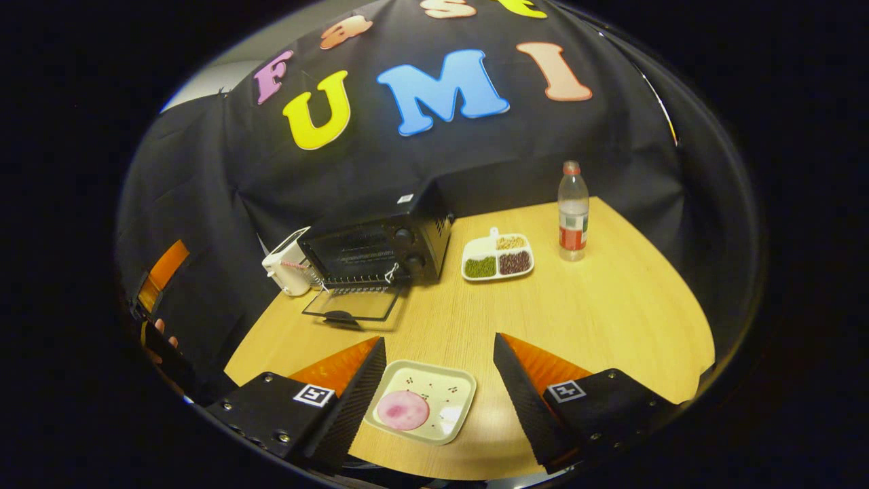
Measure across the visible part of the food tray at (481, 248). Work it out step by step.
Real span: about 15.6 cm
Opposite edges: (462, 258), (530, 247)
Apparent span = sqrt((530 - 462)^2 + (258 - 247)^2) = 69 px
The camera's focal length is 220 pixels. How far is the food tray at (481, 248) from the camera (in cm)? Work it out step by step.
Depth = focal length * real span / apparent span = 220 * 15.6 / 69 = 49.7 cm
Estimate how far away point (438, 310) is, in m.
0.390
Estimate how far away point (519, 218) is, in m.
0.610
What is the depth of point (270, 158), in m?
0.598
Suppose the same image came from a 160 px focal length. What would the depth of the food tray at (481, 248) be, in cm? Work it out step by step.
Depth = focal length * real span / apparent span = 160 * 15.6 / 69 = 36.2 cm
